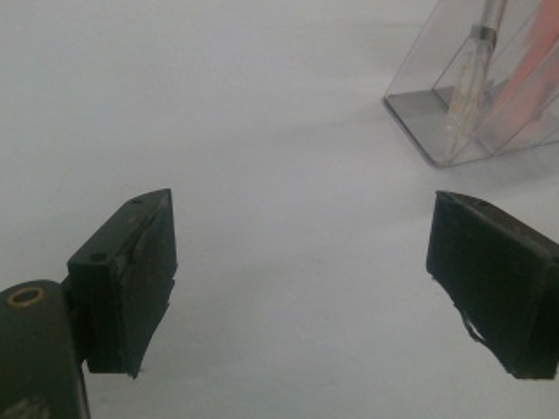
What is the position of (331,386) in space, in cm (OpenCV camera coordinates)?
(1.8, 6.1, 13.1)

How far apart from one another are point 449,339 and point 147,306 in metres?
0.12

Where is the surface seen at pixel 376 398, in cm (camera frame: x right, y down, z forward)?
(3.3, 6.6, 13.2)

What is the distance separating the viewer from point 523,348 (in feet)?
0.23

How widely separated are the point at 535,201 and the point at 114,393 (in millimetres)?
225

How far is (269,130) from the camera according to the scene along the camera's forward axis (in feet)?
0.63

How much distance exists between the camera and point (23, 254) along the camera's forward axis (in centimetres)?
12.9

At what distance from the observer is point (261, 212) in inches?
6.45

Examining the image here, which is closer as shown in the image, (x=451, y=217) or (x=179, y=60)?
(x=451, y=217)

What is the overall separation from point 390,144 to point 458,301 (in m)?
0.14

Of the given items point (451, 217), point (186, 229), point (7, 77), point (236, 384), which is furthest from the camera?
point (7, 77)

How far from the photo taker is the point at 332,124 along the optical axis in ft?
0.68

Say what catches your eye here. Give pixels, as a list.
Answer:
- clear pen (470,79)
- clear box (418,109)

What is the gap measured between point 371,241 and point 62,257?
124 millimetres

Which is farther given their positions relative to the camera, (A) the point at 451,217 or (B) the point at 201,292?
(B) the point at 201,292

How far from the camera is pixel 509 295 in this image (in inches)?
2.92

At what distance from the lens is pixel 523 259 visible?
0.07m

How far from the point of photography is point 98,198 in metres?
0.15
